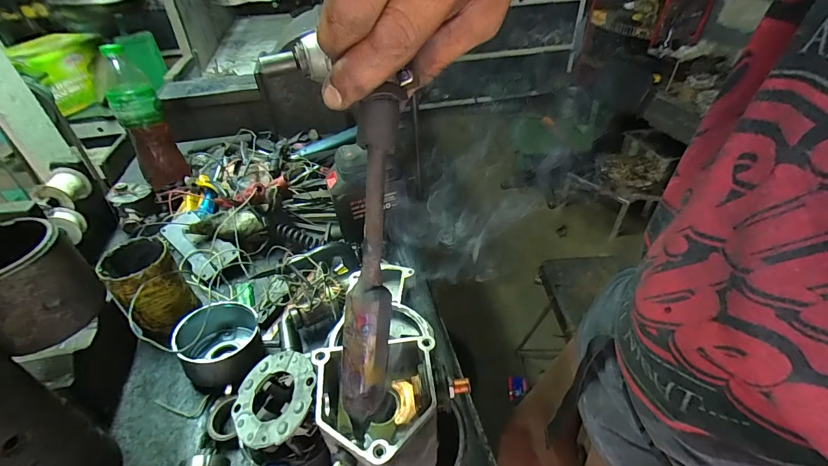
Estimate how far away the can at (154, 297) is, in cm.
48.7
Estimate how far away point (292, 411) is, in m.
0.309
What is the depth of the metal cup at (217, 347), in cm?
45.7
